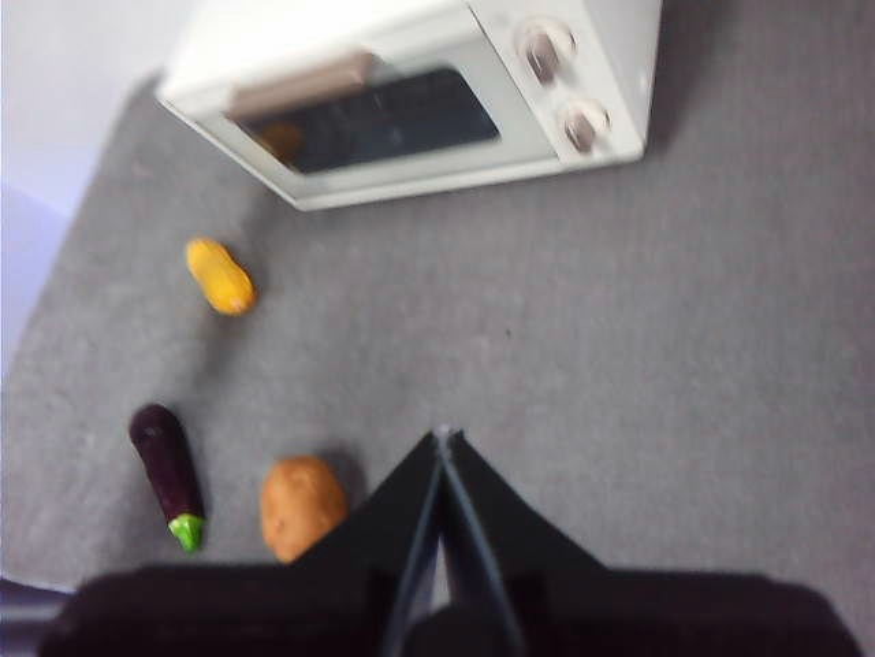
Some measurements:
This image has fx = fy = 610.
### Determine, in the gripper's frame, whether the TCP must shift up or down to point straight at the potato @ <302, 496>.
Down.

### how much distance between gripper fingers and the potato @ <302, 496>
0.37 metres.

